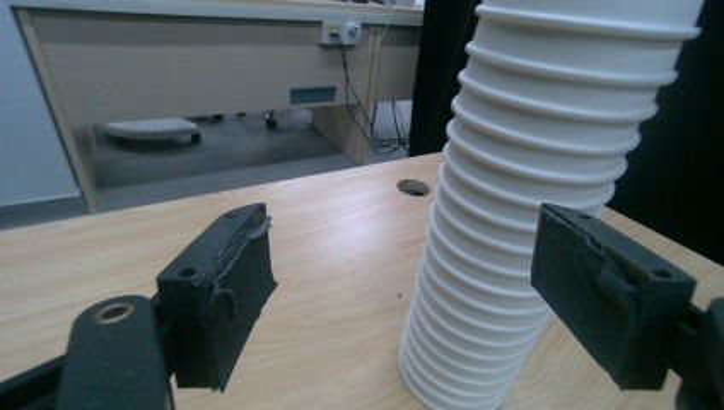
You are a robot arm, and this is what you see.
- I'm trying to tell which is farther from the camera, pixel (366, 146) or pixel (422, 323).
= pixel (366, 146)
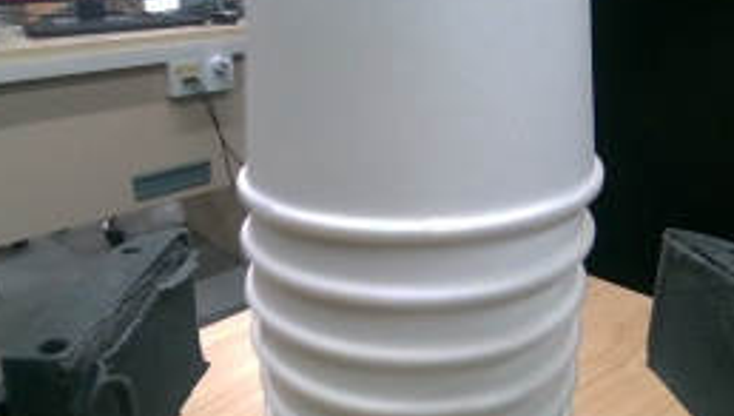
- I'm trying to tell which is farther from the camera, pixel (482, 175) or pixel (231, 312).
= pixel (231, 312)
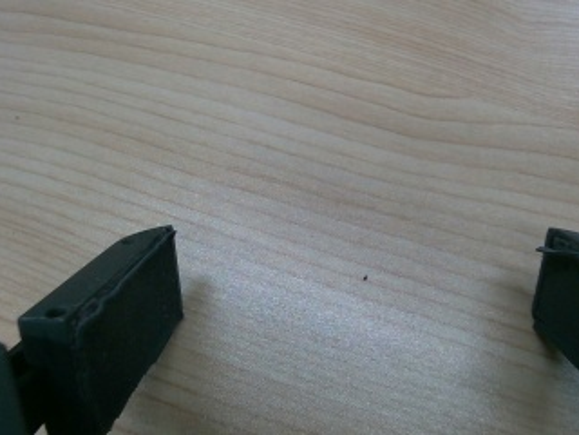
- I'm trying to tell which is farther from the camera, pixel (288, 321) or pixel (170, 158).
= pixel (170, 158)
